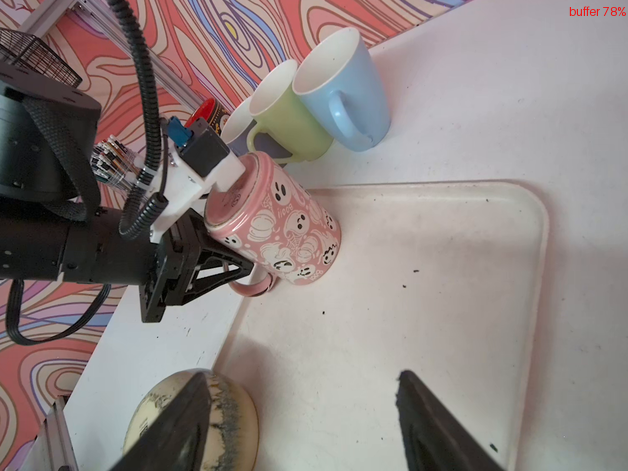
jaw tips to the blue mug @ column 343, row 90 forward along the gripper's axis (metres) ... 0.235
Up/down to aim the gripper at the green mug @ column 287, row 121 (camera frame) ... up
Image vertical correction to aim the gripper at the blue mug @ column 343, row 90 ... up
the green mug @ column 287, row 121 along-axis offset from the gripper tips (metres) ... 0.298
